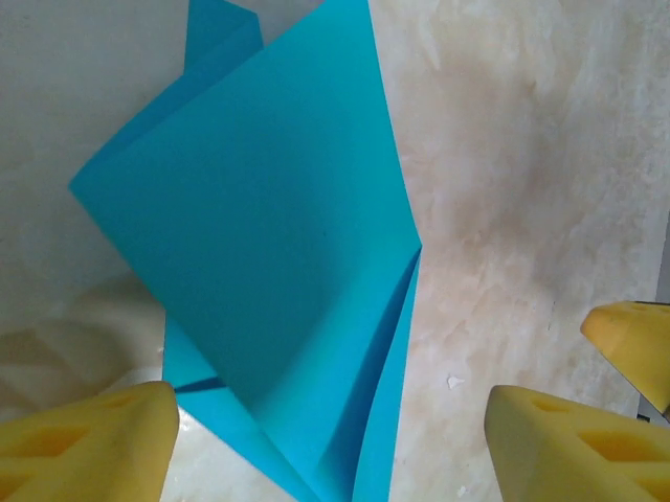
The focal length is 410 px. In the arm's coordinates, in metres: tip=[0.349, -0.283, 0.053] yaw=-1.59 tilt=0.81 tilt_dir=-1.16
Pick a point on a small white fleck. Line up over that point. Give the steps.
Small white fleck: pixel (452, 381)
Spot straight below the gripper: (246, 358)
Offset right in the picture ~ 0.112 m
Offset up in the picture ~ -0.043 m
Picture right, in the arm's axes = (cos(yaw), sin(yaw)) = (cos(-1.59), sin(-1.59)) = (-0.019, -1.000)
Picture up, in the arm's axes = (-sin(yaw), cos(yaw)) = (1.000, -0.019)
Move = offset right * picture right + offset up * picture up = 0.112 * (-0.019, -1.000) + (-0.043) * (1.000, -0.019) = (-0.045, -0.111) m
New position = tip + move = (0.349, -0.283) + (-0.045, -0.111) = (0.304, -0.394) m
Length of the move = sqrt((-0.045)**2 + (-0.111)**2) = 0.120 m
Lined up before the move (within 0.02 m)? 0.120 >= 0.02, so no
